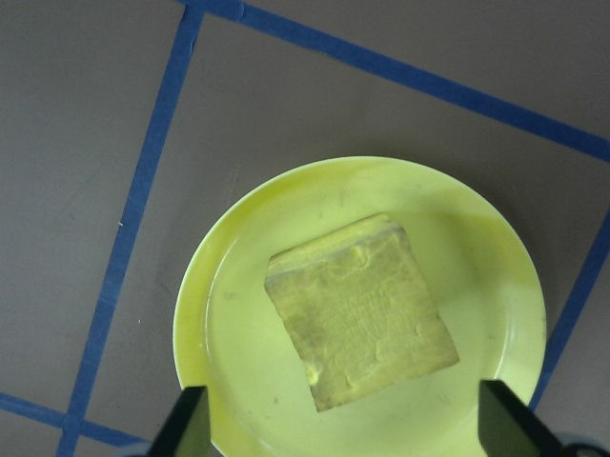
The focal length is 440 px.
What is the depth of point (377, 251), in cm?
17.4
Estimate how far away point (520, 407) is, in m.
0.125
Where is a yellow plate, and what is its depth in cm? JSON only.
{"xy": [233, 347], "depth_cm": 23.6}
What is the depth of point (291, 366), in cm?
23.9
